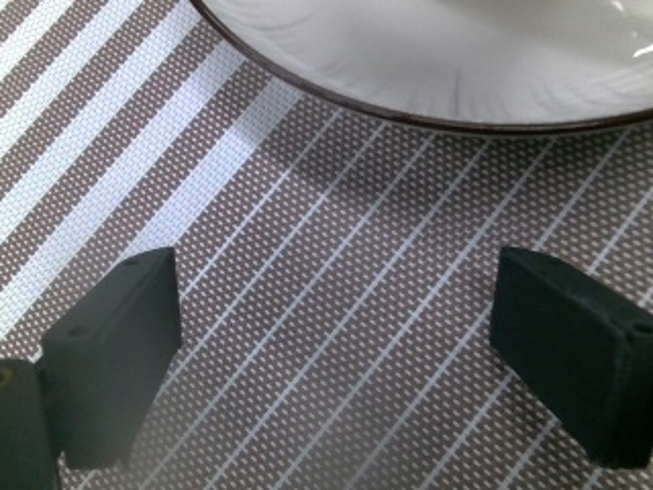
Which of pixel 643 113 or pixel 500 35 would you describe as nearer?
pixel 643 113

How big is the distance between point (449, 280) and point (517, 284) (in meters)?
0.032

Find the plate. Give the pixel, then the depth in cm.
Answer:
(478, 92), 11.0 cm

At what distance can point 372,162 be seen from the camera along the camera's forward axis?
124 mm

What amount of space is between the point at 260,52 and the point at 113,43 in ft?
0.247

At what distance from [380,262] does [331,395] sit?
0.036m

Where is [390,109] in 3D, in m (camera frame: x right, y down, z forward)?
(0.013, -0.028, 0.092)

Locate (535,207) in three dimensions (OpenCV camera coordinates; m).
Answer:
(0.053, -0.010, 0.116)

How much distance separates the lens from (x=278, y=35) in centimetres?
11.7

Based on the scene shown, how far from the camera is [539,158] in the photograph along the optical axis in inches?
4.68

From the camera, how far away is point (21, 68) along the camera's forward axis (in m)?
0.145

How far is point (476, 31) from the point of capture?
0.120 meters

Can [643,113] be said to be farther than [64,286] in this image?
No

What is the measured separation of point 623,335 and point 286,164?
0.089 metres

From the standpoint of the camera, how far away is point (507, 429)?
0.348ft

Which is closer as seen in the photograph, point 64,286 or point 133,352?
point 133,352

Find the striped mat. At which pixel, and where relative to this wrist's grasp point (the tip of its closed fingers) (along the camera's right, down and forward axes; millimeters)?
[294,307], offset (-10, 10, 5)

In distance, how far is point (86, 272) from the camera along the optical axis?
0.413 feet

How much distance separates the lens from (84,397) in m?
0.062
